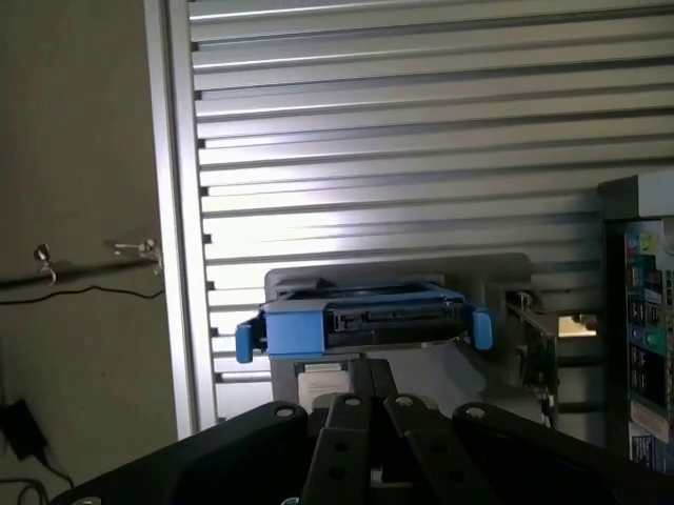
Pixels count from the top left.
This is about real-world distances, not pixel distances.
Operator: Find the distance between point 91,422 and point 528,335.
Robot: About 148.5 cm
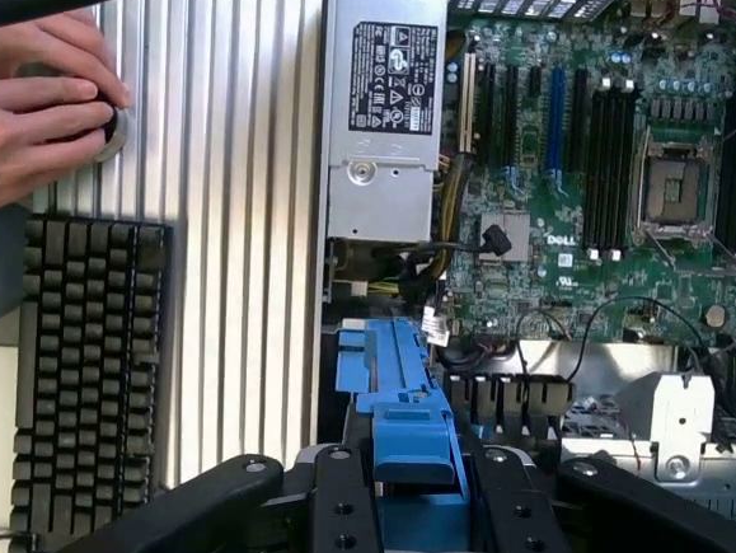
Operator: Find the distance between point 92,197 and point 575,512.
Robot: About 48.5 cm
